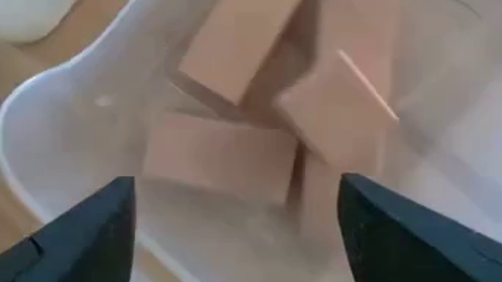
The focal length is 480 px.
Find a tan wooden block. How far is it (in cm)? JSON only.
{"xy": [339, 113], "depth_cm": 16.0}
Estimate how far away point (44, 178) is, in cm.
22.7
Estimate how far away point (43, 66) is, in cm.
22.7
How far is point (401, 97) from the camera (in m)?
0.203
